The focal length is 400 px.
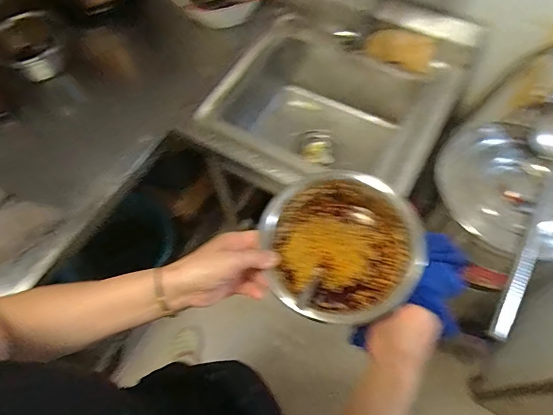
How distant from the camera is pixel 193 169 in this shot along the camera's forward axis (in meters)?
1.130

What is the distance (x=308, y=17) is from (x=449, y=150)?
1.501 feet

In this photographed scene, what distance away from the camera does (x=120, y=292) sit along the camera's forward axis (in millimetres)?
406

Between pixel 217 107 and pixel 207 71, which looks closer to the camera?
pixel 217 107

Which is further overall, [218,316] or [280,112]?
[218,316]

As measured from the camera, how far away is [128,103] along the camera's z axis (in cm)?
103.8

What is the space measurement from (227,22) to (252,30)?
0.216 ft

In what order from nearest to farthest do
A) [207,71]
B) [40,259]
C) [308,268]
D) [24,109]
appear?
1. [308,268]
2. [40,259]
3. [24,109]
4. [207,71]

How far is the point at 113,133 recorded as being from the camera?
3.463 feet

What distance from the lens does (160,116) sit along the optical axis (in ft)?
3.498

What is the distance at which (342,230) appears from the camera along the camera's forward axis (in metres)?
0.504

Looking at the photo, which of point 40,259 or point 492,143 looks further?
point 492,143

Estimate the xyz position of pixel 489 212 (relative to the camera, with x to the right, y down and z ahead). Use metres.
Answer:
(0.450, 0.011, 0.850)

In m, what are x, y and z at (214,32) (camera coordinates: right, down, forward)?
(-0.154, -0.437, 1.005)

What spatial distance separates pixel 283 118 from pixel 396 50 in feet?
1.084

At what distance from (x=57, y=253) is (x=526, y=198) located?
915 millimetres

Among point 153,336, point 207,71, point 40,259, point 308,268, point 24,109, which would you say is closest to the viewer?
point 308,268

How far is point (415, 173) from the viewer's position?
78.8cm

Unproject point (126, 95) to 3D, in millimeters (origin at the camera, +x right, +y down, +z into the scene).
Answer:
(-382, -283, 1021)

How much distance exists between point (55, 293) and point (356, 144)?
2.675 ft

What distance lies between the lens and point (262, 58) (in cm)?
96.7

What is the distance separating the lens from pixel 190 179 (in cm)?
117.3

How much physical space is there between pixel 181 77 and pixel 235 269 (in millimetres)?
817
